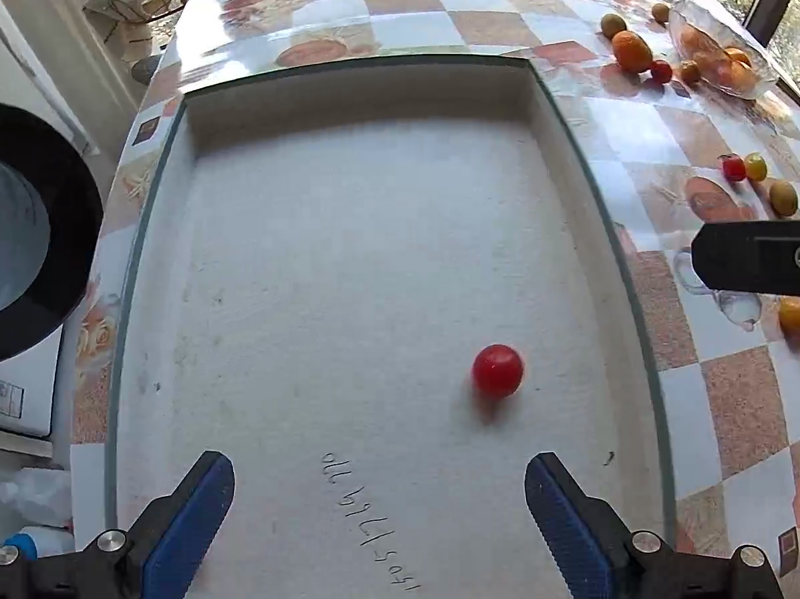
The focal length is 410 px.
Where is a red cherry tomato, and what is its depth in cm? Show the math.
Position in the image: (498, 364)
Edge pixels: (489, 397), (505, 346)
Apparent size = sqrt((505 - 489)^2 + (397 - 346)^2) = 53 px
True size: about 2.1 cm
Depth = focal length * true size / apparent size = 410 * 2.1 / 53 = 16.2 cm
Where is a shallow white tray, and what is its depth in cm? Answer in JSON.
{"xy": [353, 226], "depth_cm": 19.1}
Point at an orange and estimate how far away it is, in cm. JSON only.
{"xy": [632, 51], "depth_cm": 21.3}
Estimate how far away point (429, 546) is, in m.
0.144
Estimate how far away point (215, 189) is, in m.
0.208
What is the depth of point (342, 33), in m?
0.258
